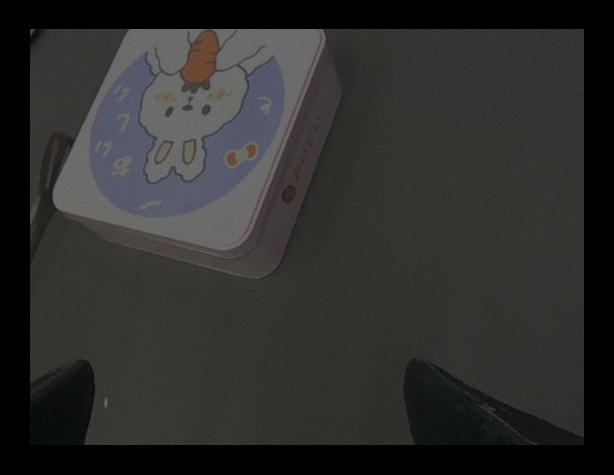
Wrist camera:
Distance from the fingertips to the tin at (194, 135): 25.9 cm.
